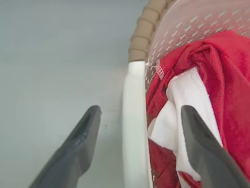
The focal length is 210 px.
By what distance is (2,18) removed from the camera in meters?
0.23

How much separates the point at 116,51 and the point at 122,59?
1.2 cm

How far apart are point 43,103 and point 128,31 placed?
0.13 metres

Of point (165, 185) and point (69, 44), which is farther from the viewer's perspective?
point (69, 44)

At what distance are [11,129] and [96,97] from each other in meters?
0.10

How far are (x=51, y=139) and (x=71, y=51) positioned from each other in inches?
4.11

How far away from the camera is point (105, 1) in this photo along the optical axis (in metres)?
0.25

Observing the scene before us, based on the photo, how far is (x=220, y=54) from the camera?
139 millimetres

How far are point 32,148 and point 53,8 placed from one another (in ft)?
0.53

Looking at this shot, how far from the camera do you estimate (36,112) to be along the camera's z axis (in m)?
0.24

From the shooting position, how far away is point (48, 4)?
238 mm

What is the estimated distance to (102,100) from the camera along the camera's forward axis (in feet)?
0.80

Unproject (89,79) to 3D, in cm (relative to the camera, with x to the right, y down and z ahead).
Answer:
(-4.1, -1.7, 24.4)

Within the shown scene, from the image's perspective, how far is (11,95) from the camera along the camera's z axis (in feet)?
0.77

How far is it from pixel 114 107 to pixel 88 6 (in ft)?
0.40

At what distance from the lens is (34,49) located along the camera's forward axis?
0.779 ft

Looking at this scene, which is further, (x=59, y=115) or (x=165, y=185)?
(x=59, y=115)

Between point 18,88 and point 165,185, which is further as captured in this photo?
point 18,88

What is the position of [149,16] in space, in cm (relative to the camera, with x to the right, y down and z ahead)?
(1.4, -4.5, 12.1)

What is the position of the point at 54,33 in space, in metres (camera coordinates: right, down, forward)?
(-0.079, -0.068, 0.240)

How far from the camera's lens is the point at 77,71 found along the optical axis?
9.58 inches
